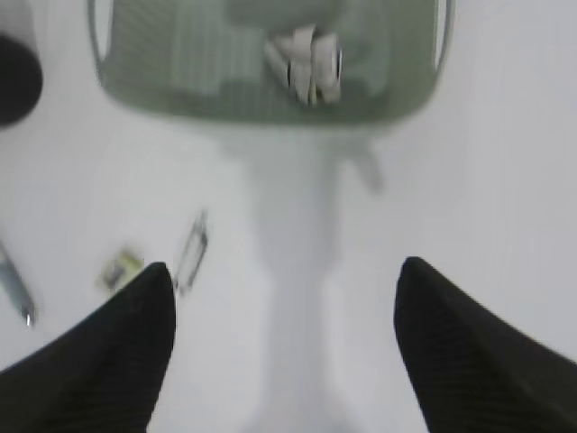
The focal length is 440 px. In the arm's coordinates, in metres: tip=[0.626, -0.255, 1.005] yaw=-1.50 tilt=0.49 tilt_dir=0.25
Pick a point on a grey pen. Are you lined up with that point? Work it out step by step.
Grey pen: at (11, 281)
Going straight down, the gripper lands at: (307, 247)
Gap right in the image ≈ -0.229 m
Gap up in the image ≈ -0.024 m
Image right, in the arm's axes = (cos(yaw), sin(yaw)) = (cos(-1.50), sin(-1.50)) = (0.071, -0.997)
Image up, in the arm's axes = (-sin(yaw), cos(yaw)) = (0.997, 0.071)
Move = gap right × image right + gap up × image up = -0.229 × (0.071, -0.997) + (-0.024) × (0.997, 0.071) = (-0.040, 0.227) m
New position = tip + move = (0.626, -0.255) + (-0.040, 0.227) = (0.586, -0.028) m
Length of the move = √((-0.040)² + 0.227²) = 0.230 m
Lined up (within 0.02 m)? 0.230 ≥ 0.02, so no
